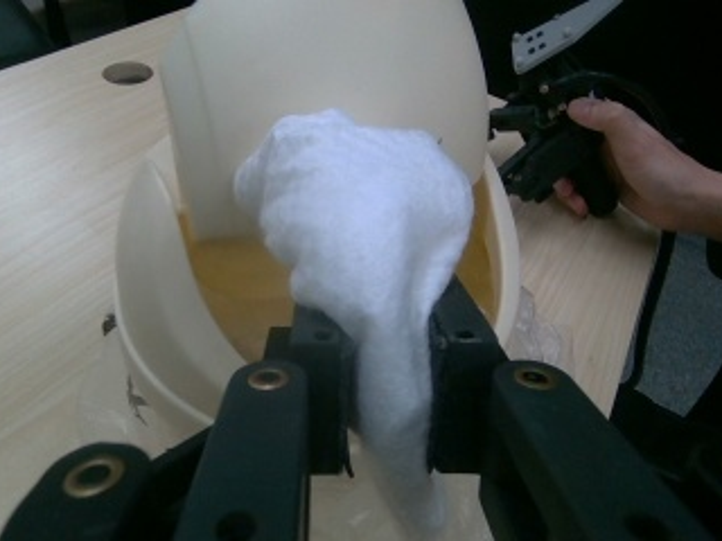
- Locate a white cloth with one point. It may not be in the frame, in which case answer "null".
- (362, 240)
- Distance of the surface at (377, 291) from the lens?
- roughly 0.084 m
